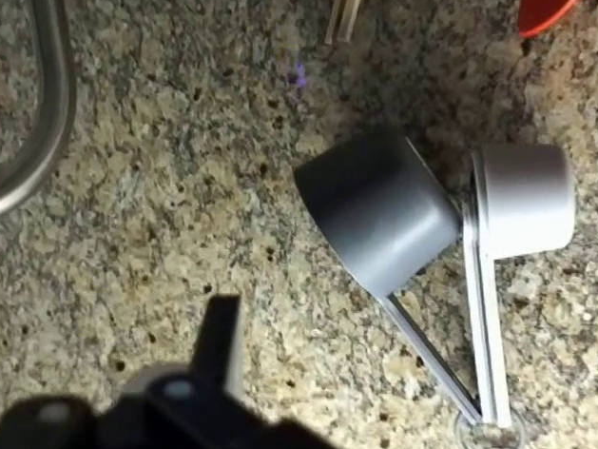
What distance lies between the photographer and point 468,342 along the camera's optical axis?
1.292 feet

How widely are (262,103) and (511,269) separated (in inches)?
7.18

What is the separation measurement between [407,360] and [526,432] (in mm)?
75

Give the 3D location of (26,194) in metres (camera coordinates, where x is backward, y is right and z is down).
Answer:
(-0.411, -0.161, -0.018)

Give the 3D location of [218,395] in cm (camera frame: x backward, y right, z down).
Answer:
(-11.4, -1.3, 2.8)

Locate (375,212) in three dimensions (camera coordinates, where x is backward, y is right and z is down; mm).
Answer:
(-337, 37, -6)

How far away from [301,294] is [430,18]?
18.0cm

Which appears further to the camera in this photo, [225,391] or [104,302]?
[104,302]

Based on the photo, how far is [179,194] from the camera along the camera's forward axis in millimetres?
468

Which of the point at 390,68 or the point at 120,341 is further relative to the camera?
the point at 120,341

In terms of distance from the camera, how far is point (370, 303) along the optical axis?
417 mm

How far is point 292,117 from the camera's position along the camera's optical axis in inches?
17.13

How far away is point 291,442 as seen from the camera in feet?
0.306

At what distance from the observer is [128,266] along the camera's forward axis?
48.3 cm

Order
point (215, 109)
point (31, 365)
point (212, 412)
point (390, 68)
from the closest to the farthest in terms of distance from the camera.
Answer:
1. point (212, 412)
2. point (390, 68)
3. point (215, 109)
4. point (31, 365)

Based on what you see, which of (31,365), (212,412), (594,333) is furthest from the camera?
(31,365)

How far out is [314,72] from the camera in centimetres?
42.9

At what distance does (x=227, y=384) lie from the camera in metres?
0.125

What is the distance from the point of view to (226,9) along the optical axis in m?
0.452

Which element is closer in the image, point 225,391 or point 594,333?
point 225,391

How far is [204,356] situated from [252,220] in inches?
12.61

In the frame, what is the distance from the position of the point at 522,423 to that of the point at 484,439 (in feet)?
0.075

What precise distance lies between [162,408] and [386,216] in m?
0.238
